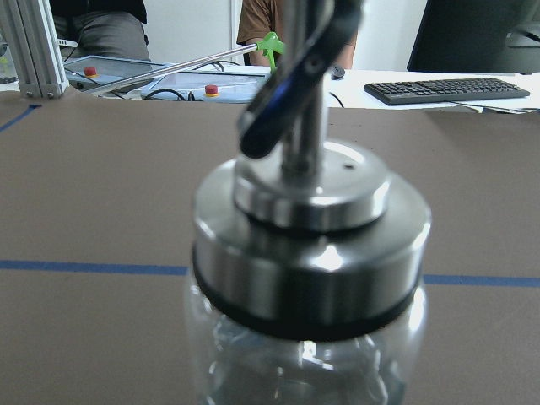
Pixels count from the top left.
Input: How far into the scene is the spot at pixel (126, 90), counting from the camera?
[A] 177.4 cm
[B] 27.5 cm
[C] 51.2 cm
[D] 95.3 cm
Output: D
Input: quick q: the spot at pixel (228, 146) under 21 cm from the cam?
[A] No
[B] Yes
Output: A
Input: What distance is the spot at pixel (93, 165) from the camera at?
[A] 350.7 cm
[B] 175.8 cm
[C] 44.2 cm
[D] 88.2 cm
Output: C
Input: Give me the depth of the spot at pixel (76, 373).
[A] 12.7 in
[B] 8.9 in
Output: B
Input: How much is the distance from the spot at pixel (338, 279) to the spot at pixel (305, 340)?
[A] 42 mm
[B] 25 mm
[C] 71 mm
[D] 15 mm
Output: D
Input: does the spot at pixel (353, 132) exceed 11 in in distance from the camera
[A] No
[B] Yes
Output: B
